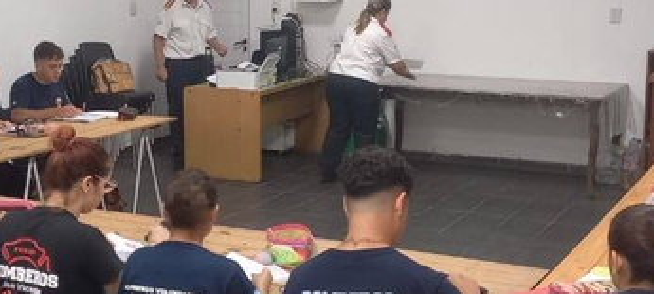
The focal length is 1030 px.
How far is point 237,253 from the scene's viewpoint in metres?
3.36

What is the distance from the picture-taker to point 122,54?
878 cm

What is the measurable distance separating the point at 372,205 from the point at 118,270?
88 cm

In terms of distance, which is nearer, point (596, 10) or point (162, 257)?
point (162, 257)

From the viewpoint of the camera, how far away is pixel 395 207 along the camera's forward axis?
236 centimetres

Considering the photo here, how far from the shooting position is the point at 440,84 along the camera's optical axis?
25.9 feet

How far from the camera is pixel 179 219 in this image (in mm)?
2583

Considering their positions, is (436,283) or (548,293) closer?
(436,283)

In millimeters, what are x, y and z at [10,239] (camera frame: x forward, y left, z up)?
(2819, 877, -257)

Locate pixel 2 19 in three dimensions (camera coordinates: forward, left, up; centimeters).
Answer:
(749, 240, 94)

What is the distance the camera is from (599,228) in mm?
3679

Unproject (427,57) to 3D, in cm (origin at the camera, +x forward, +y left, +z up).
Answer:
(850, -83, 74)

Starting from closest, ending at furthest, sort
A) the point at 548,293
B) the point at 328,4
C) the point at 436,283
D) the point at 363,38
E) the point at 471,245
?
the point at 436,283 → the point at 548,293 → the point at 471,245 → the point at 363,38 → the point at 328,4

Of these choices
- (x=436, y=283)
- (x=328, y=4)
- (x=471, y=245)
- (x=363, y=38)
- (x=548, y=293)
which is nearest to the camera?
(x=436, y=283)

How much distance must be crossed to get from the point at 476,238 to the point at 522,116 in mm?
2311

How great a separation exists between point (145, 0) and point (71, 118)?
10.3ft

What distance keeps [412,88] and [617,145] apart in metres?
1.61

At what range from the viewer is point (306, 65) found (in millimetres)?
8877

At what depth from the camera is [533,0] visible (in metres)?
8.02

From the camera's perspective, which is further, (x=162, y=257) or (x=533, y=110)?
(x=533, y=110)

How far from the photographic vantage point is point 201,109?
7.77 metres

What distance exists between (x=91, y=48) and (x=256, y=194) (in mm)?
1921

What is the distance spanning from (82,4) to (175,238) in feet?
19.7
